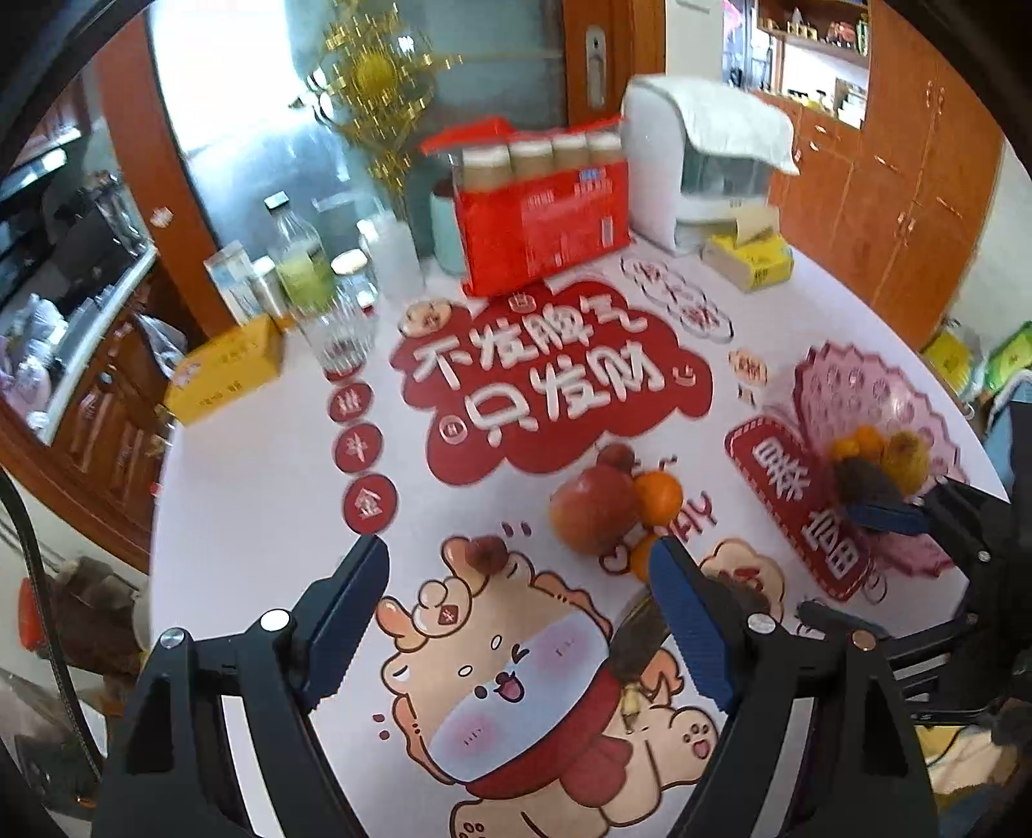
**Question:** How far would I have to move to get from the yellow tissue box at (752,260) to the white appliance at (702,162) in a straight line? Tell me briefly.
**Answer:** That's roughly 16.3 centimetres.

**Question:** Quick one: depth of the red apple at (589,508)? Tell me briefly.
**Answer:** About 25.9 centimetres.

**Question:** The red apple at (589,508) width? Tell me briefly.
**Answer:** Close to 6.8 centimetres.

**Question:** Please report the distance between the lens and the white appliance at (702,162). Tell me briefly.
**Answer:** It's roughly 42.2 centimetres from the lens.

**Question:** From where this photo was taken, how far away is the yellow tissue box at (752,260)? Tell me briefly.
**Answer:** Maybe 46.0 centimetres.

